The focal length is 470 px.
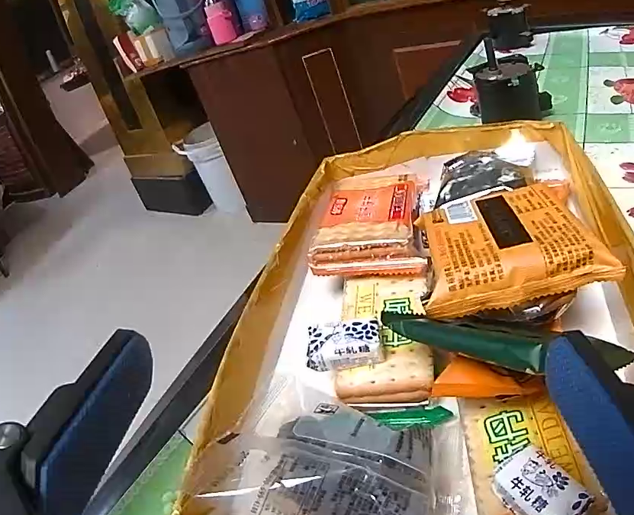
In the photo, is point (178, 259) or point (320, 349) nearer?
point (320, 349)

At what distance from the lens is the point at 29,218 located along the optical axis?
3.170 m

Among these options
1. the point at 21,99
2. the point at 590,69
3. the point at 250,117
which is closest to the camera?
the point at 590,69

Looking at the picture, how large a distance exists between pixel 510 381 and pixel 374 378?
2.58 inches

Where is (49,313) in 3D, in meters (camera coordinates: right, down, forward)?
(-1.270, 0.300, 1.972)

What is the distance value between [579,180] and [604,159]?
91mm

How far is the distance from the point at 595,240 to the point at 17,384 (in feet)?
6.751

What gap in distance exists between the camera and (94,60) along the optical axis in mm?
1934

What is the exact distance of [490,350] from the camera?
15.5 cm

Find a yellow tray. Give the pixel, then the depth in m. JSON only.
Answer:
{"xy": [278, 286], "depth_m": 0.274}

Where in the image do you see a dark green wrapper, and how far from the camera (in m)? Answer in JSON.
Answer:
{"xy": [476, 343], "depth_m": 0.160}

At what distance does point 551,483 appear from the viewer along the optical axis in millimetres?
131

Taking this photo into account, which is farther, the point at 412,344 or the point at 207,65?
the point at 207,65

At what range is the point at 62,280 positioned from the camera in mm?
2187

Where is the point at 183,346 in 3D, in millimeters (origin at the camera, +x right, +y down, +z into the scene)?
(-446, 305, 1511)

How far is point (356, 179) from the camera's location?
0.349m

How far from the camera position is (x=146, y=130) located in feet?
6.816

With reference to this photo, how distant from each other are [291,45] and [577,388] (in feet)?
4.914

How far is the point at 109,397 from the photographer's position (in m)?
0.087

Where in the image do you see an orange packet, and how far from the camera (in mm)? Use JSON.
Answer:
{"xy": [514, 248], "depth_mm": 180}

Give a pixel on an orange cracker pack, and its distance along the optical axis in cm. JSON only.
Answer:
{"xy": [369, 225], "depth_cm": 27.0}
